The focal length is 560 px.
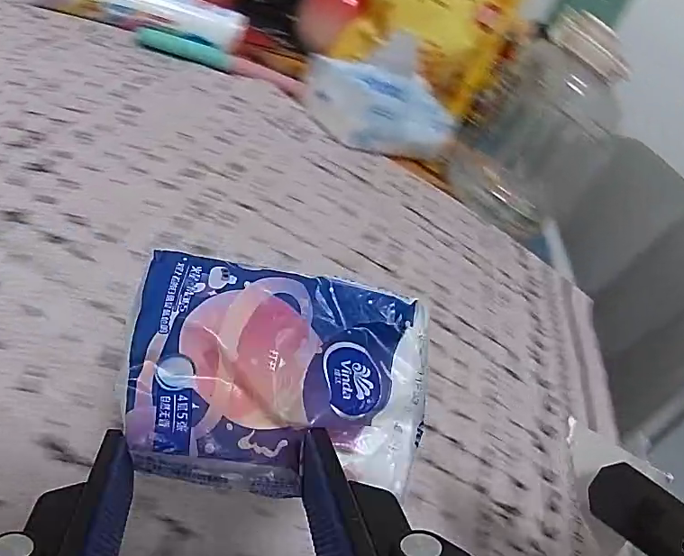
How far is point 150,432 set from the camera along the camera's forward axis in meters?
0.112

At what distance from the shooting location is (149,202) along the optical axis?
285 mm

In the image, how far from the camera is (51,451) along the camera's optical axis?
0.160 m

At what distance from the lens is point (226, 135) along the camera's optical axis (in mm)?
386

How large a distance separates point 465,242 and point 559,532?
25.6 cm

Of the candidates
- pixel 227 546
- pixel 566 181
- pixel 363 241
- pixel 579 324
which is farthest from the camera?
pixel 566 181

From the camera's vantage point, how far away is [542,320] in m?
0.438

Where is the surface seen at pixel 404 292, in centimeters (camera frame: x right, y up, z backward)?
(3.9, -0.9, -34.9)

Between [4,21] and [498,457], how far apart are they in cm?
48.9

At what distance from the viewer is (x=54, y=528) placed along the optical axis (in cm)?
7.1

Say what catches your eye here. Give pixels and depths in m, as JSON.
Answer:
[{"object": "blue tissue packet", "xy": [267, 373], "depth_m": 0.120}]

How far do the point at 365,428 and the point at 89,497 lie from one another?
0.222 ft

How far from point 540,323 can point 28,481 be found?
0.389 m

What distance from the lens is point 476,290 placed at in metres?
0.408

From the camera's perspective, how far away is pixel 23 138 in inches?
10.64

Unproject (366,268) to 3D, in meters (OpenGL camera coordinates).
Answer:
(0.015, 0.006, -0.345)

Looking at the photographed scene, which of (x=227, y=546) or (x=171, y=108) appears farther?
(x=171, y=108)

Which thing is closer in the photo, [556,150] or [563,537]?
[563,537]
